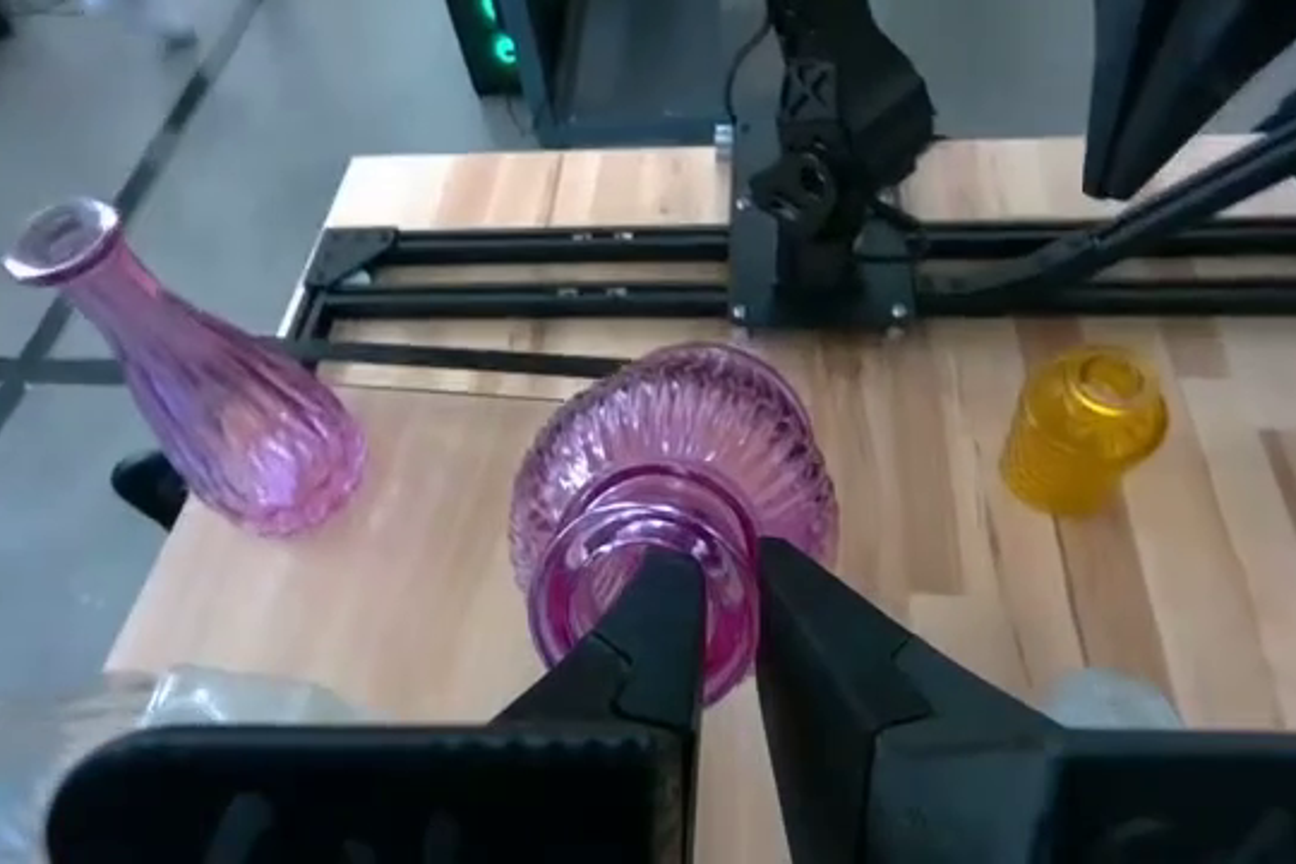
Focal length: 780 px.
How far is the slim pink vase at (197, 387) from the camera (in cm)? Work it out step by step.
True size ~ 14.4 cm
Edge pixels: (20, 240), (339, 506)
Apparent size = sqrt((339 - 20)**2 + (506 - 240)**2) = 415 px
Depth = focal length * true size / apparent size = 780 * 14.4 / 415 = 27.1 cm
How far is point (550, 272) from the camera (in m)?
0.585
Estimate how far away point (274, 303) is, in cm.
179.2
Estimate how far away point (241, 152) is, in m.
2.117
